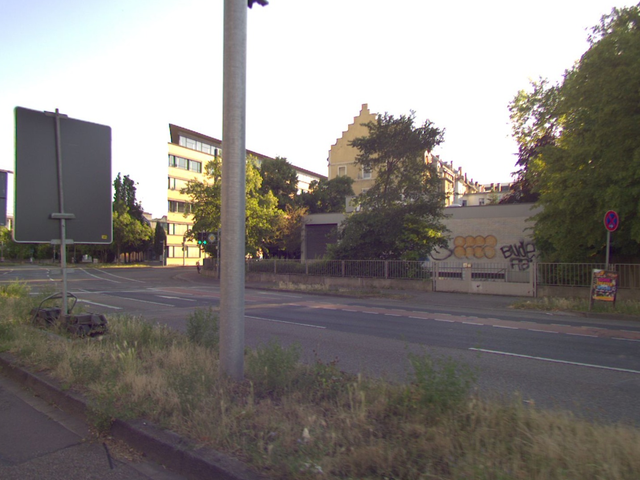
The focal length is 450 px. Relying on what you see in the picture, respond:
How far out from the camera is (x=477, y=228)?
3167 centimetres

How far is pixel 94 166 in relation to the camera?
7207mm

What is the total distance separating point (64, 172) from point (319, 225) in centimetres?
3080

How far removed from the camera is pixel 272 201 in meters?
41.5

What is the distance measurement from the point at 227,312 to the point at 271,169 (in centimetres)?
3559

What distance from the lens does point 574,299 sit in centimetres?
1707

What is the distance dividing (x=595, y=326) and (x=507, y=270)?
2027 cm

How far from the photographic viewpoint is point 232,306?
14.5 metres

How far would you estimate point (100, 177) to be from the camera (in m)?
7.27

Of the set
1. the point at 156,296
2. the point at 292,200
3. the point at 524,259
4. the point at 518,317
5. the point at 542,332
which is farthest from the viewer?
the point at 292,200

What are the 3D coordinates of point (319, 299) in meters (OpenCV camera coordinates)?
(-0.05, 2.38, 18.39)

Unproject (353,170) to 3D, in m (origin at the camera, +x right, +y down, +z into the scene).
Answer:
(4.83, -9.92, 66.01)

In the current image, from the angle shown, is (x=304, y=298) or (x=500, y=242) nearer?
(x=304, y=298)

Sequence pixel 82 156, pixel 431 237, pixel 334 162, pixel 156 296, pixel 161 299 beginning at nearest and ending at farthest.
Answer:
pixel 82 156 → pixel 161 299 → pixel 156 296 → pixel 431 237 → pixel 334 162

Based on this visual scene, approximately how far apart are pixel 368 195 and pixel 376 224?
1.89m

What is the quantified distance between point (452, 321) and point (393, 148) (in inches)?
506

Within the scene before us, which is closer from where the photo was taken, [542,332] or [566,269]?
[542,332]

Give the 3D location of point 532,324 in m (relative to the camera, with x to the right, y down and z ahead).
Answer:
(5.09, 1.98, 11.18)

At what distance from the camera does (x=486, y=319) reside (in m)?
12.1

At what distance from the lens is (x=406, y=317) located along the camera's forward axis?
1209 cm

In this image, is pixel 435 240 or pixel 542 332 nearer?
pixel 542 332

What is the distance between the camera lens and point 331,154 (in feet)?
222

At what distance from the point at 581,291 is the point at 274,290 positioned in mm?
12926
